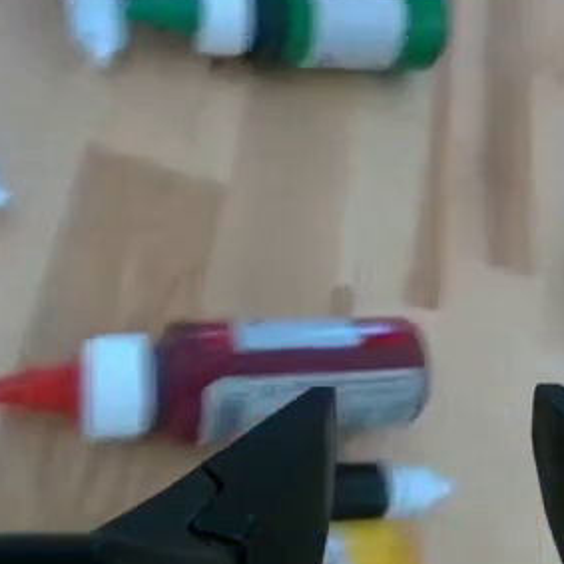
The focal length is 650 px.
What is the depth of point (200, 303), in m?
0.210
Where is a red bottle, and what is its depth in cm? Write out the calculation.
Location: (192, 387)
Endpoints: (201, 322), (206, 444)
Size in pixels = √((206 - 201)² + (444 - 322)²) = 122 px
Physical size ≈ 3.3 cm
Depth = focal length · physical size / size in pixels = 650 · 3.3 / 122 = 17.6 cm
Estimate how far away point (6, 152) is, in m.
0.199
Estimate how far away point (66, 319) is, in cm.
19.1
